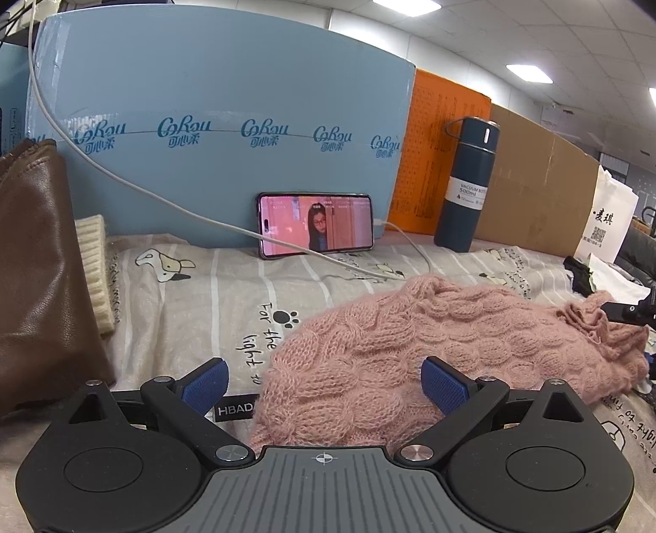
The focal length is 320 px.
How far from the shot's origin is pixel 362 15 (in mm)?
3300

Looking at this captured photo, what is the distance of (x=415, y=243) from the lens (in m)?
0.494

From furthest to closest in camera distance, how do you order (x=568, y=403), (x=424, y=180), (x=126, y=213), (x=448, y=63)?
(x=448, y=63) > (x=424, y=180) > (x=126, y=213) > (x=568, y=403)

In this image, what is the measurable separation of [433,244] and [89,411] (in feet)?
1.714

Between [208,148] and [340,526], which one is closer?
[340,526]

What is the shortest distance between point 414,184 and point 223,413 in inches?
18.75

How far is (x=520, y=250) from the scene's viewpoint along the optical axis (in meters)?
0.519

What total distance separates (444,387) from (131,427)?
107mm

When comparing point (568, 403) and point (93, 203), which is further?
point (93, 203)

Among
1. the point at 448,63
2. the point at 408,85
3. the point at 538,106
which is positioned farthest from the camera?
the point at 538,106

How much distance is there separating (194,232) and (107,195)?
108 millimetres

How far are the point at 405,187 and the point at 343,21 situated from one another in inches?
168.53

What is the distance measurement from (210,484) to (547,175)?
77.2cm

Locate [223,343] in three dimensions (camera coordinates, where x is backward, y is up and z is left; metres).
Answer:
(-0.199, -0.051, 0.070)

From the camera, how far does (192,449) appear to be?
6.0 centimetres

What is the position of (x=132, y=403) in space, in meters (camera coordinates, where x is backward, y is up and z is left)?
(-0.076, -0.041, 0.060)

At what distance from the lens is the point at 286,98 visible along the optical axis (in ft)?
1.034

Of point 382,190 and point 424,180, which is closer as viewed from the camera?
point 382,190

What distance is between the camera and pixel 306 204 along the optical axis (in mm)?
375

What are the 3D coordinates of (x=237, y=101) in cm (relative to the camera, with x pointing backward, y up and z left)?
(-29.0, 17.4, 9.4)

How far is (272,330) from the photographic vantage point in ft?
0.731

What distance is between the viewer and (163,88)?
0.799 feet

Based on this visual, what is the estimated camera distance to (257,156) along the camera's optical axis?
328mm
